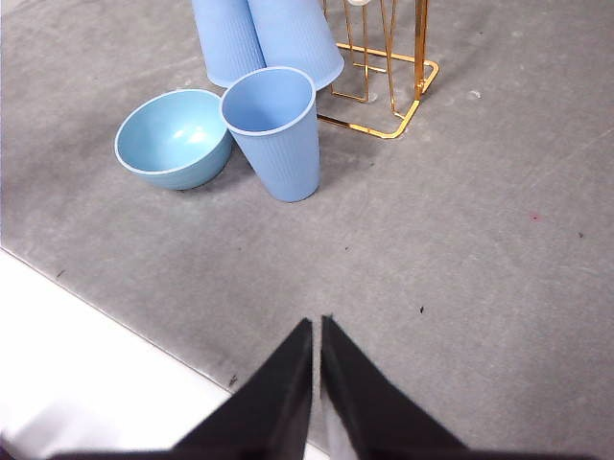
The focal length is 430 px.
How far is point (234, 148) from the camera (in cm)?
49.1
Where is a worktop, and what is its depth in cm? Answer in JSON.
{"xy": [480, 248], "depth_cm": 37.1}
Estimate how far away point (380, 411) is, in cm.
7.6
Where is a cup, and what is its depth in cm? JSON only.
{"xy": [272, 133], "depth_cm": 33.6}
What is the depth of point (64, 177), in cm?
51.2
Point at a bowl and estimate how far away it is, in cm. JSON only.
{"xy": [173, 139], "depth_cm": 48.8}
